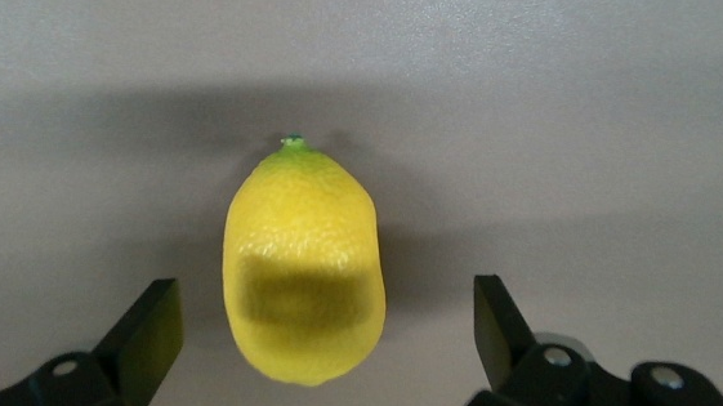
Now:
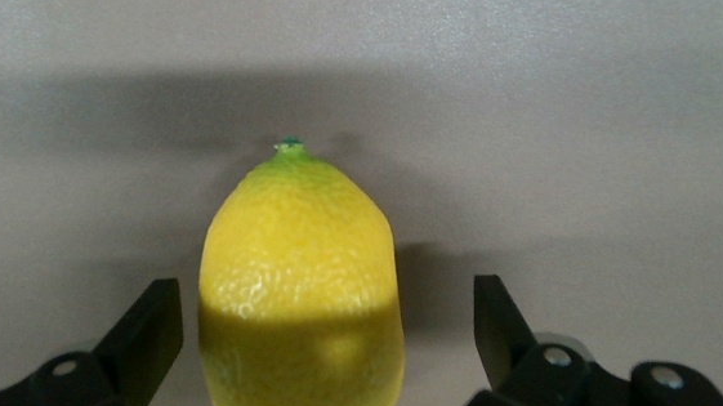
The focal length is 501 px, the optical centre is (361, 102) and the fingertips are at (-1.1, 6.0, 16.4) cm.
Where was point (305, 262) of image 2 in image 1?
[305, 226]
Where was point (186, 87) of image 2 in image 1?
[208, 94]
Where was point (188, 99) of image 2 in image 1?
[210, 104]
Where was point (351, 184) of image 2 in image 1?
[341, 170]
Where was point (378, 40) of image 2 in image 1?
[364, 54]
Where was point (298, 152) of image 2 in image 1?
[300, 145]
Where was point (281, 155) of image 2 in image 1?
[286, 147]
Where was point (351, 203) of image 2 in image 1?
[341, 183]
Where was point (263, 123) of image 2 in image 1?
[272, 122]
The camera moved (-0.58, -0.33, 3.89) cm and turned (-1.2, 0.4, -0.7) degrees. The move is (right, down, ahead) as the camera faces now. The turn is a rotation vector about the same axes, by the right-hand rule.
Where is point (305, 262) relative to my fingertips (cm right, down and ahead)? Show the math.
In image 1: (305, 226)
Lens distortion: small
Corrected for the turn = (305, 226) rotated by (1.2, -0.4, 0.7) degrees = (300, 214)
Disparity in y = 214 − 262 = -48 px
Pixels from centre = 214 − 102 = 112 px
Depth = (focal length × move down − pixels from centre × move ahead) ÷ disparity = (501 × (-0.33) − 112 × 3.89) ÷ (-48) = (-165.33 − 435.68) ÷ (-48) = -601.01 ÷ (-48) = 12.5 cm
Right of the camera = (x − centre x) × depth ÷ focal length = (305 − 361) × 12.5 ÷ 501 = -1.4 cm
Down from the camera = (y − centre y) × depth ÷ focal length = (262 − 102) × 12.5 ÷ 501 = 4.0 cm
From the fingertips = (right, down, depth) − fingertips = (-1.4, 4.0, 12.5) − (-1.1, 6.0, 16.4) = (-0.3, -2.0, -3.9) cm
Would closing now pinch that exact spot? no
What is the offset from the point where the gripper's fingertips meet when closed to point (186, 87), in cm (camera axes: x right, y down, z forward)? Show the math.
In image 1: (208, 94)
Lens distortion: small
Corrected for the turn = (208, 94) rotated by (1.2, -0.4, 0.7) degrees = (204, 82)
Disparity in x = 204 − 186 = 18 px
Pixels from centre = 204 − 361 = -157 px
Depth = (focal length × move right − pixels from centre × move ahead) ÷ disparity = (501 × (-0.58) − (-157) × 3.89) ÷ 18 = (-290.58 − (-610.73)) ÷ 18 = 320.15 ÷ 18 = 17.8 cm
Right of the camera = (x − centre x) × depth ÷ focal length = (186 − 361) × 17.8 ÷ 501 = -6.2 cm
Down from the camera = (y − centre y) × depth ÷ focal length = (87 − 102) × 17.8 ÷ 501 = -0.5 cm
From the fingertips = (right, down, depth) − fingertips = (-6.2, -0.5, 17.8) − (-1.1, 6.0, 16.4) = (-5.1, -6.5, 1.4) cm
Would closing now pinch that exact spot? no
